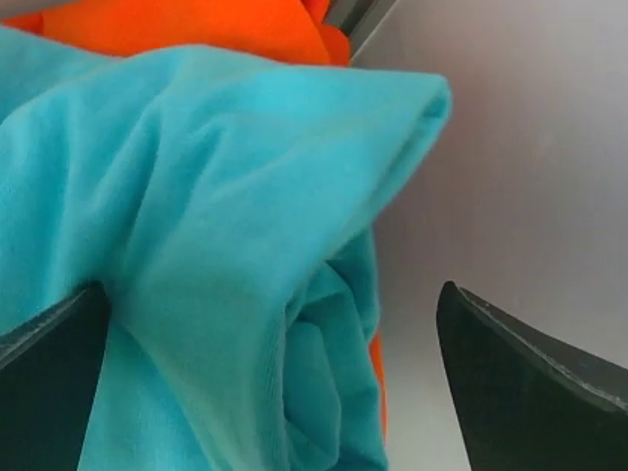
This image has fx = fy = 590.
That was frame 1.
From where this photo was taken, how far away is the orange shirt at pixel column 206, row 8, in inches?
7.3 inches
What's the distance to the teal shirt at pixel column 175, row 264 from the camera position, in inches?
5.5 inches
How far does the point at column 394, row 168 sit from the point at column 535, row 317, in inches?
3.2 inches
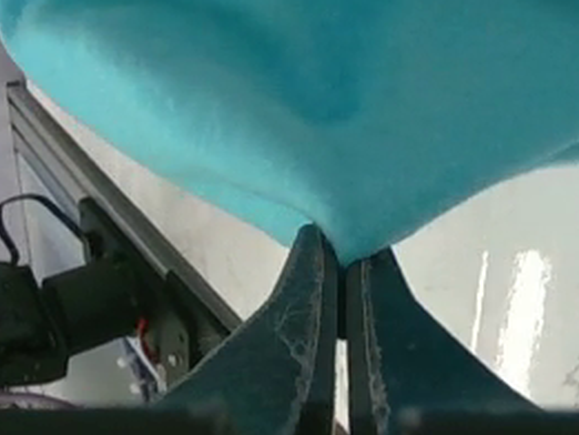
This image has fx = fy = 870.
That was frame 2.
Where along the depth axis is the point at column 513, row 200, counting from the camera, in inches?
12.1 inches
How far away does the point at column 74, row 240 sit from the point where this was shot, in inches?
32.2 inches
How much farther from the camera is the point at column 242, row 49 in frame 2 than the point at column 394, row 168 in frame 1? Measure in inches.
1.5 inches
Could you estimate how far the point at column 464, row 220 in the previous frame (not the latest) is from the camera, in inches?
8.5 inches
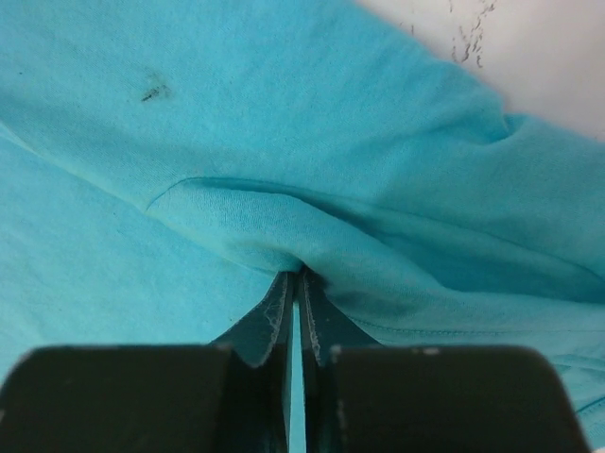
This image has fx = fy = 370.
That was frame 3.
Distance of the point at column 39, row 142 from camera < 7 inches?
yes
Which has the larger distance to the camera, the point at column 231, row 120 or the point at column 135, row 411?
the point at column 231, row 120
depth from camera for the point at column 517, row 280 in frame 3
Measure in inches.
5.3 inches
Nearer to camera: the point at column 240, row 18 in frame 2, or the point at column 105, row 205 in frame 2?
the point at column 240, row 18 in frame 2
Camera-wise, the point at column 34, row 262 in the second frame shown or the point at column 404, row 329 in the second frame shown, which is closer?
the point at column 404, row 329 in the second frame shown
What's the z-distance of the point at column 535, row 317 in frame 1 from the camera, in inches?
7.4 inches
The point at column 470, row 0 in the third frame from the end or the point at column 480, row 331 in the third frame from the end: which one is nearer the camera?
the point at column 480, row 331 in the third frame from the end
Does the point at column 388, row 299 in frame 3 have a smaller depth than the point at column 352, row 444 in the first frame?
yes
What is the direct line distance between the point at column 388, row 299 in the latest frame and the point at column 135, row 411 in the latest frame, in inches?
4.3 inches
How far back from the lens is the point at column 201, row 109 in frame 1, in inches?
5.8 inches
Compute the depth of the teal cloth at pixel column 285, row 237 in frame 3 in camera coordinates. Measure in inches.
5.0 inches
